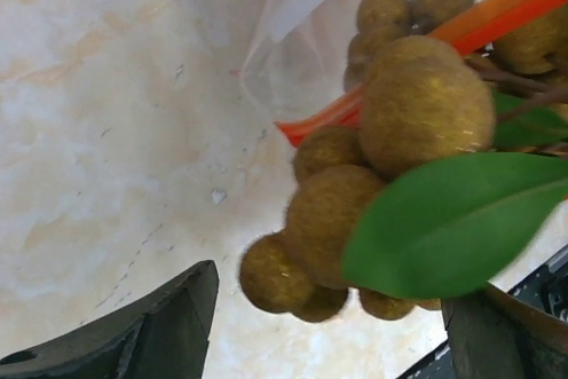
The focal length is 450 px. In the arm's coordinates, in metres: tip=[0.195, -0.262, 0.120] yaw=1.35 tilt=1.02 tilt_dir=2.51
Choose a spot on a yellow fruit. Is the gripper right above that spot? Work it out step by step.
Yellow fruit: pixel (428, 110)
Where the gripper would land: (224, 257)
Offset right in the picture: about -0.016 m (measured in the arm's xy plane; from this camera angle, the point appears right of the landing spot)
Offset up in the picture: about 0.039 m
Picture right, in the arm's axes = (cos(yaw), sin(yaw)) = (cos(1.35), sin(1.35)) = (0.219, 0.976)
Picture up, in the arm's axes = (-sin(yaw), cos(yaw)) = (-0.976, 0.219)
Move = offset right * picture right + offset up * picture up = -0.016 * (0.219, 0.976) + 0.039 * (-0.976, 0.219) = (-0.042, -0.007) m
Goal = tip + move = (0.195, -0.262) + (-0.042, -0.007) = (0.153, -0.269) m
Distance to move = sqrt((-0.042)^2 + (-0.007)^2) = 0.043 m
Lined up (within 0.02 m)? 0.043 >= 0.02, so no
